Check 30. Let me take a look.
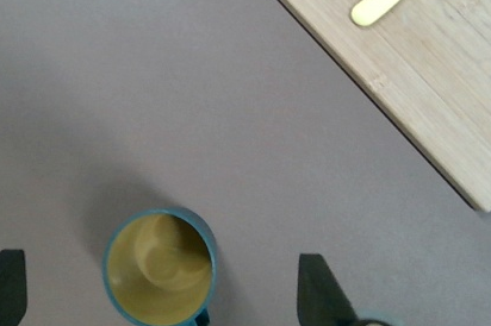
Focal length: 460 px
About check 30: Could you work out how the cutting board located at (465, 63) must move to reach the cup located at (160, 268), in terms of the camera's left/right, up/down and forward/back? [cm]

left 27.4 cm / down 18.4 cm / back 0.0 cm

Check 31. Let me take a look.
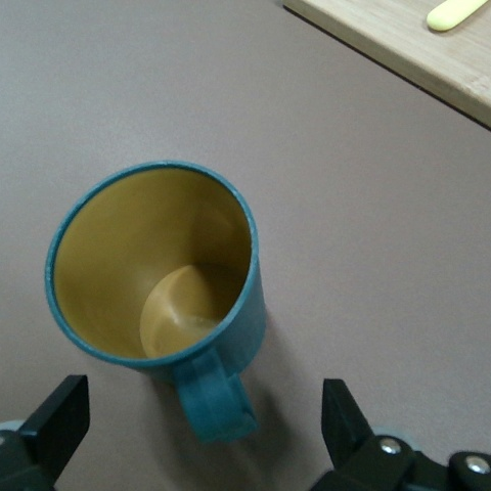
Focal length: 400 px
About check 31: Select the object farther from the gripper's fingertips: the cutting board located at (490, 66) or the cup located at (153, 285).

the cutting board

